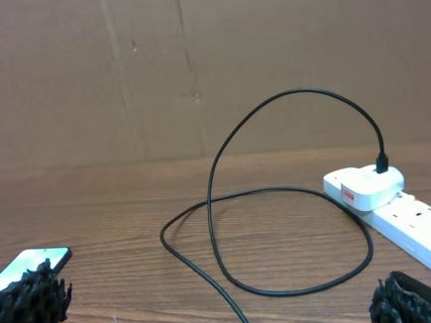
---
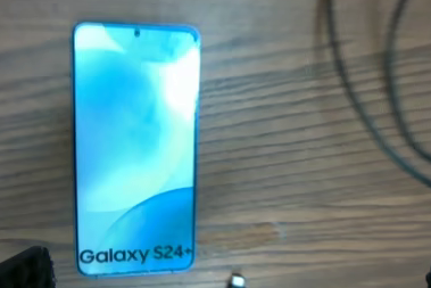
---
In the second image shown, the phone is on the left.
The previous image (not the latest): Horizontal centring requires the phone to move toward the right.
